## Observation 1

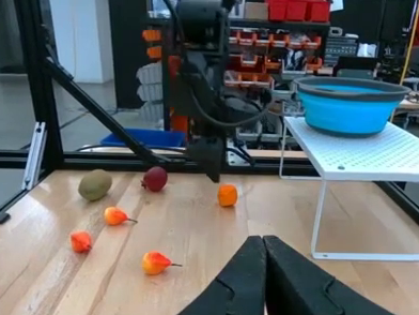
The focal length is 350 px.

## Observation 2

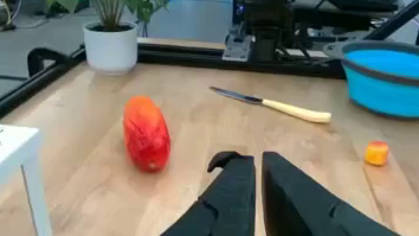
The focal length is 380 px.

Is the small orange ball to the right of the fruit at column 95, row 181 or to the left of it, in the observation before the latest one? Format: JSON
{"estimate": "right"}
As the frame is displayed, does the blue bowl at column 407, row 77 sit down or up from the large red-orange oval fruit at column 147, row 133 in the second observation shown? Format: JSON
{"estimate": "up"}
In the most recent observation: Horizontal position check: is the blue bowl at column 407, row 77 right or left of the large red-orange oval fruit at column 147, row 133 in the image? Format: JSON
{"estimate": "right"}
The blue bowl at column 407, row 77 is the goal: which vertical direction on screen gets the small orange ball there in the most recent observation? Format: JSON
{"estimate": "up"}
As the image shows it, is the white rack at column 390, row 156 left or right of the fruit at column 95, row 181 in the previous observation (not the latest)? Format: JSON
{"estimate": "right"}
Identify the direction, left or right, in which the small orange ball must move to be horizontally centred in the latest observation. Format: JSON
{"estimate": "left"}
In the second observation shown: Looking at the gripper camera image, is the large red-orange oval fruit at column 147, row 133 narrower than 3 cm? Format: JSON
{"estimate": false}
